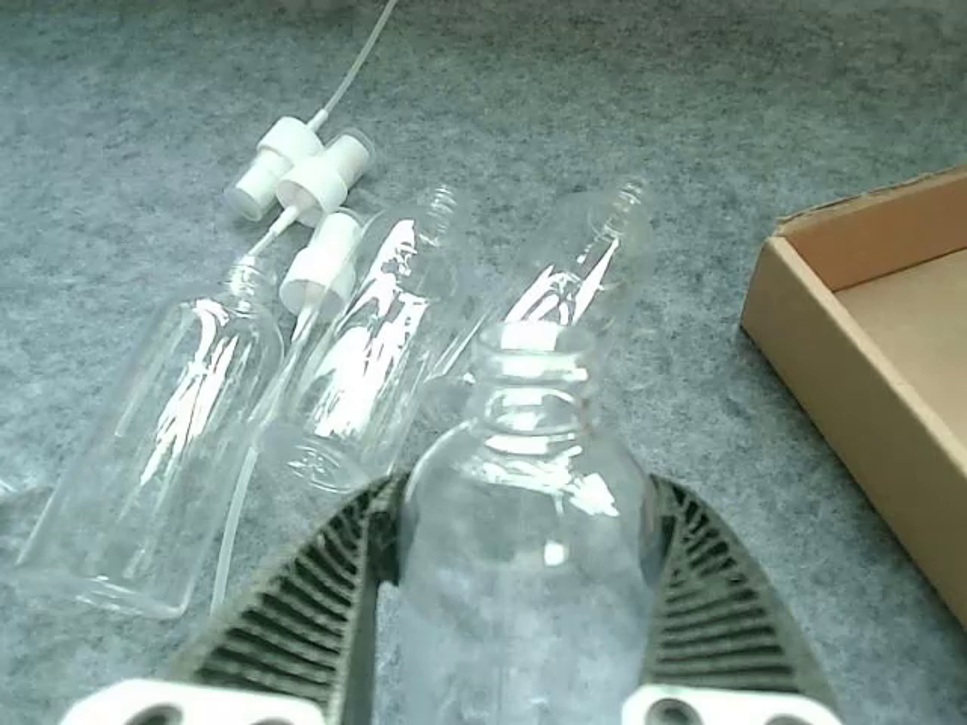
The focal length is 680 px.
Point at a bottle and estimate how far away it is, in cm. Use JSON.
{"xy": [123, 535], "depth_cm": 20.2}
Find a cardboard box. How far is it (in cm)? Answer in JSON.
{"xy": [878, 308], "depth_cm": 23.3}
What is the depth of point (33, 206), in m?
0.287
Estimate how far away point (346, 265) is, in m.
0.239
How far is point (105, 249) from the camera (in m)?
0.270
